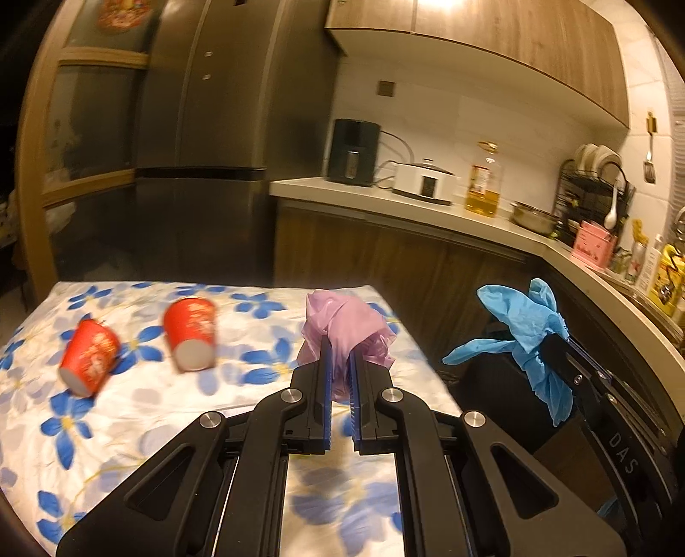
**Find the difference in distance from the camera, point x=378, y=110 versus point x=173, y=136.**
Approximately 16.1 inches.

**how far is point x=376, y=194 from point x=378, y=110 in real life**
Approximately 25.1 inches.

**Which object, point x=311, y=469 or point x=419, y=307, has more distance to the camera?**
Point x=419, y=307.

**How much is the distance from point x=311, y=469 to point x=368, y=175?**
Approximately 44.2 inches.

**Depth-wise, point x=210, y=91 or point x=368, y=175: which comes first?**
Point x=210, y=91.

